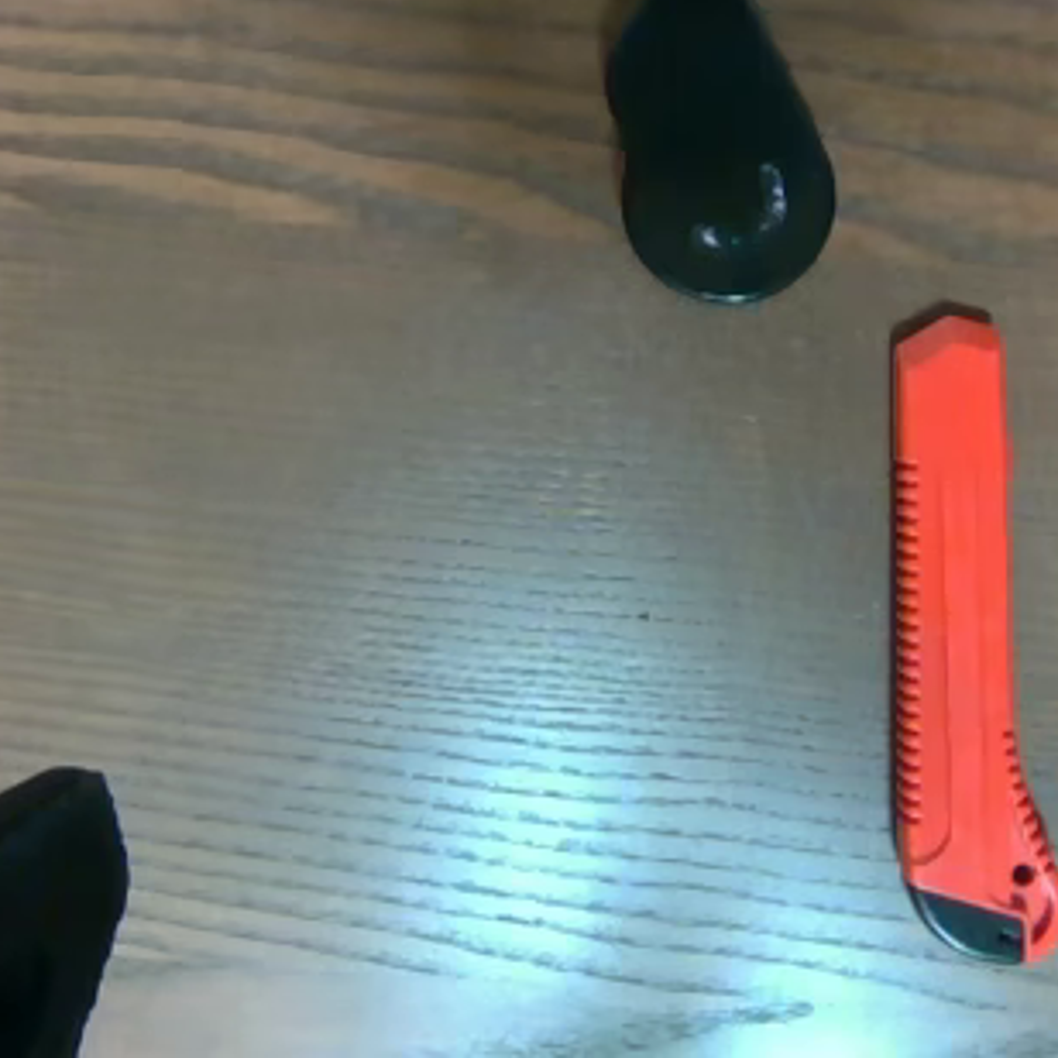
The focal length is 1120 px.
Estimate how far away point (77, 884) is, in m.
0.091
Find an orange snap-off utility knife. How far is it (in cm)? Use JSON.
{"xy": [984, 874], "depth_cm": 25.3}
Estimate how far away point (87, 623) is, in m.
0.270
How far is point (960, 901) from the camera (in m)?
0.253
